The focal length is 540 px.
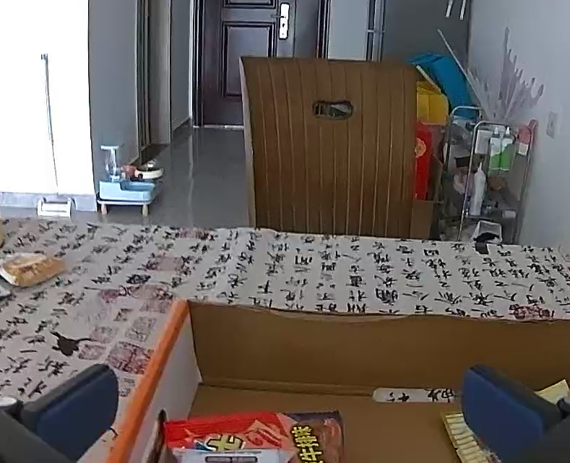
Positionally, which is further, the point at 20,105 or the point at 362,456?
the point at 20,105

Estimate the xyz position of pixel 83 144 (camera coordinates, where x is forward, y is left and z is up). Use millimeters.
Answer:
(2626, 1036, 450)

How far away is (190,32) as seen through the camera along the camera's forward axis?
440.2 centimetres

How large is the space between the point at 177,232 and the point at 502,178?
1.636 m

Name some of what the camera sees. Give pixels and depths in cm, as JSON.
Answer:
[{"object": "red noodle packet", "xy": [301, 443], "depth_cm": 27.6}, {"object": "open cardboard box", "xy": [402, 342], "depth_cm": 34.9}, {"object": "desk", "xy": [373, 266], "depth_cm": 56.8}]

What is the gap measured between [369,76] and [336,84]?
0.261 ft

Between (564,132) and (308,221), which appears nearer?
(308,221)

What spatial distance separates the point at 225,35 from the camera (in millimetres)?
4440

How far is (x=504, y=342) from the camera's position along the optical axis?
1.130 ft

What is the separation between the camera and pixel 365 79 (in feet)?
3.736

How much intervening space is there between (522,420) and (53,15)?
110.21 inches

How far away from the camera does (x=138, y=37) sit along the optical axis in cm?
319.2

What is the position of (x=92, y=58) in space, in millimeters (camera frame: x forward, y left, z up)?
(2526, 979, 879)

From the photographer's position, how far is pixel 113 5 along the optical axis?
2701mm

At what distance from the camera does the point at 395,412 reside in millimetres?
349

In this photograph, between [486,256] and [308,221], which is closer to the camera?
[486,256]

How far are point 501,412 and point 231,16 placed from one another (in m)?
4.708

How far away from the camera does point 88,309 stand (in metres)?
0.457
